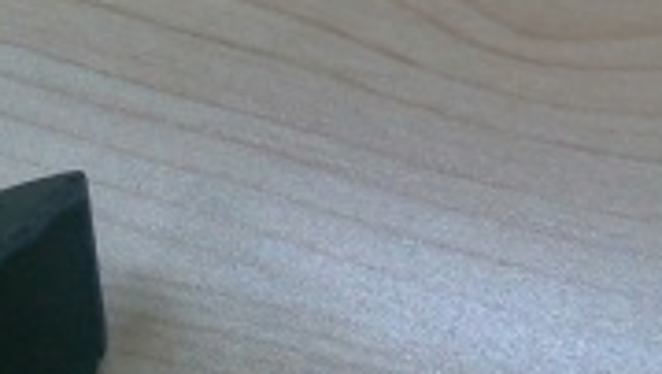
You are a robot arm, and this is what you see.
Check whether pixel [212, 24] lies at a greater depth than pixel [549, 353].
yep

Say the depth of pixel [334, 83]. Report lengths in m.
0.117

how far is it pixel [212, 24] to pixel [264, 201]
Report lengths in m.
0.031

